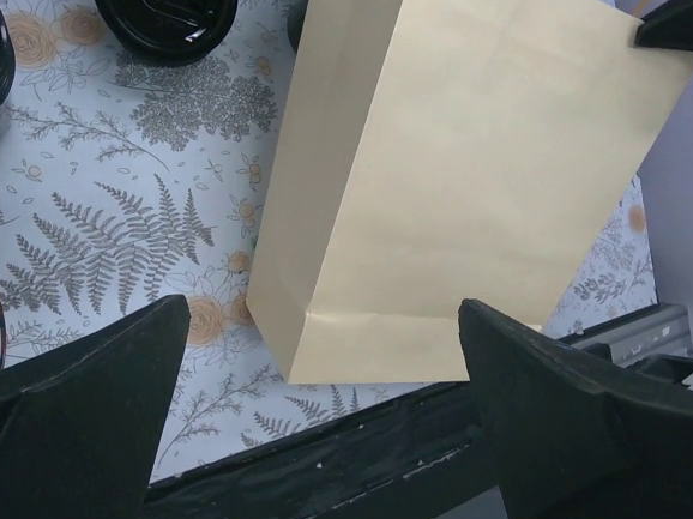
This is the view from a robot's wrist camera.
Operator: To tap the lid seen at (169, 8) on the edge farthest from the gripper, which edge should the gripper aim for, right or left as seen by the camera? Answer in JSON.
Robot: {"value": "left"}
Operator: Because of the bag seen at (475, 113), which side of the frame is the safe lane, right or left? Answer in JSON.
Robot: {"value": "left"}
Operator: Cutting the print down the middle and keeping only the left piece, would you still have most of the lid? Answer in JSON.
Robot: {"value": "yes"}
